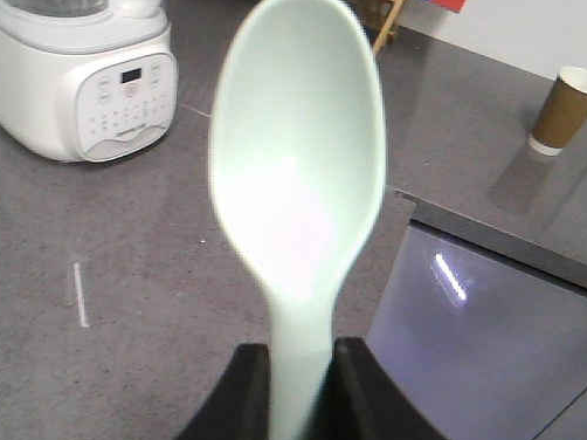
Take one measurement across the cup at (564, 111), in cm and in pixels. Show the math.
Physical size ≈ 6.9 cm
Edges: (545, 102), (584, 121)
Size in pixels = sqrt((584 - 545)^2 + (121 - 102)^2) = 43 px
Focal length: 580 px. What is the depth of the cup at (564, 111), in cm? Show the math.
Distance = focal length * physical size / size in pixels = 580 * 6.9 / 43 = 93.1 cm
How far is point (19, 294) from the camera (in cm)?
56.3
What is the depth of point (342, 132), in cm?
14.5
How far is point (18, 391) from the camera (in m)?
0.490
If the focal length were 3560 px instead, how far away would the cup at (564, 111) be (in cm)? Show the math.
Distance = focal length * physical size / size in pixels = 3560 * 6.9 / 43 = 571.3 cm
